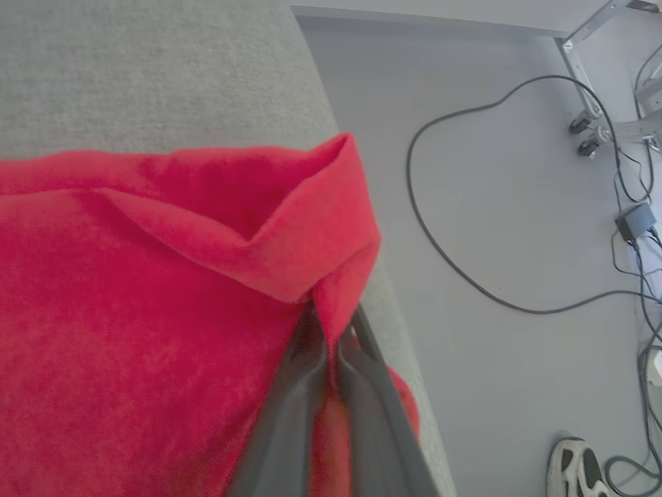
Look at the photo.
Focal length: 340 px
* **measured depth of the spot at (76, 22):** 164 mm
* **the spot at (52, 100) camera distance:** 144 mm
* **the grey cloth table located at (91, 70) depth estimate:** 156 mm
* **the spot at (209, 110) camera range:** 165 mm
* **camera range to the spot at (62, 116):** 144 mm
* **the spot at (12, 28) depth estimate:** 150 mm
